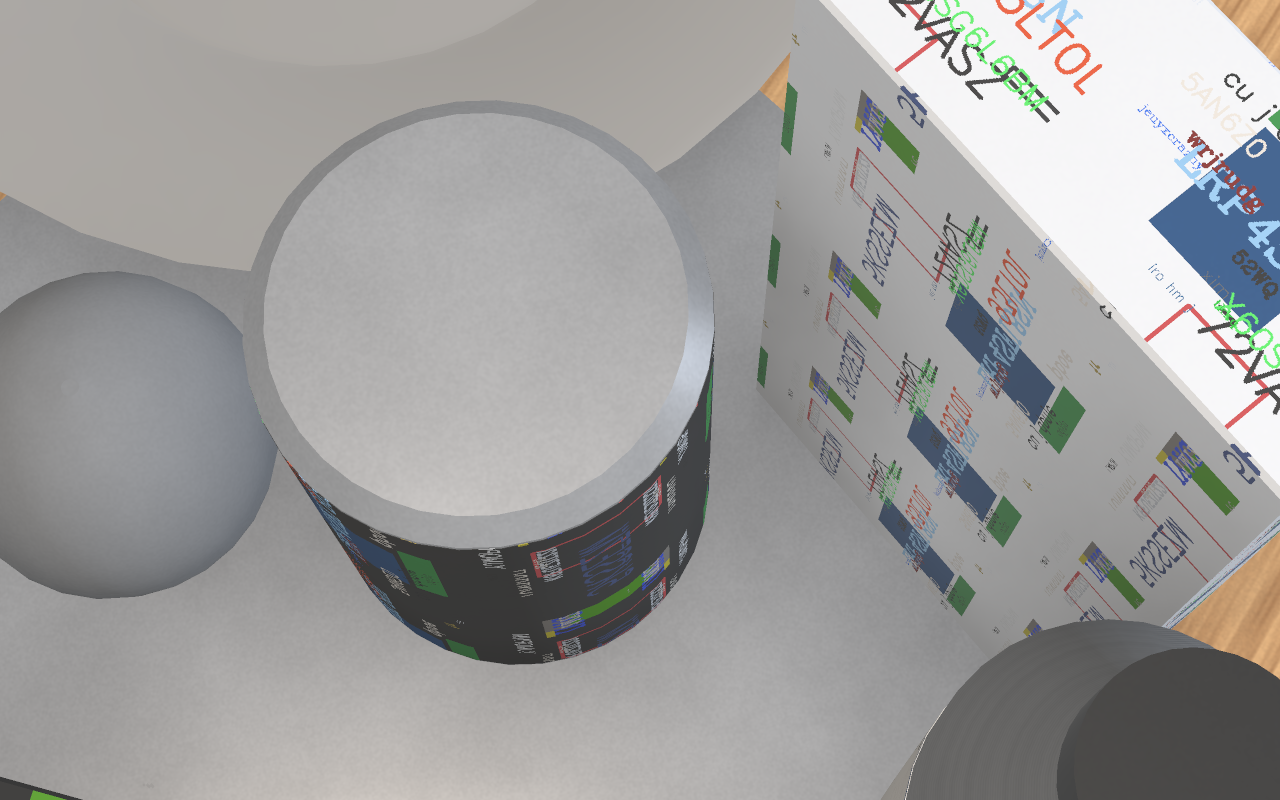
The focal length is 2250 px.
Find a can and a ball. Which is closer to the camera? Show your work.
Can: pixel (492, 374), depth ≈ 34.5 cm
Ball: pixel (124, 436), depth ≈ 39.7 cm
Compare the depths: 34.5 < 39.7
Answer: can
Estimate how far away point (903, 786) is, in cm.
34.5
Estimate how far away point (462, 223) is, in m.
0.353
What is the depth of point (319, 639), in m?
0.446
